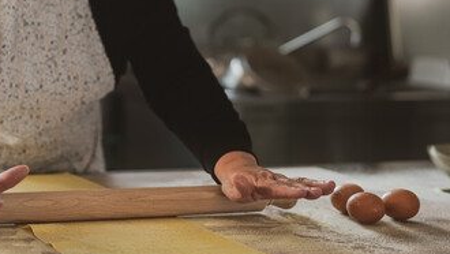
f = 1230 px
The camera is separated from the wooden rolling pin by 1.65 metres.
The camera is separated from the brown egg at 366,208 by 1.68 metres.
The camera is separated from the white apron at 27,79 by 2.07 metres.
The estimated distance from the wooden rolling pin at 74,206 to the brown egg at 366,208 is 0.40 metres.
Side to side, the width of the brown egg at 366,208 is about 0.04 metres.
